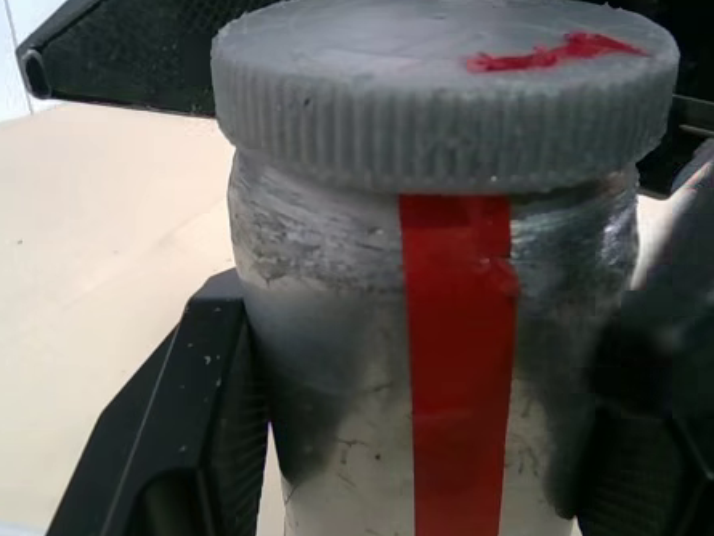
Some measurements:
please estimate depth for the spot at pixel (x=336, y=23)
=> Around 0.069 meters.
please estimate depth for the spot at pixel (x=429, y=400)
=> Around 0.063 meters.
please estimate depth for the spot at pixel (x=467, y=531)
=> Around 0.072 meters.
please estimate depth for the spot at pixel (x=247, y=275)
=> Around 0.070 meters.
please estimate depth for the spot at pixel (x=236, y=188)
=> Around 0.067 meters.
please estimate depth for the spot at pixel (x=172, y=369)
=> Around 0.069 meters.
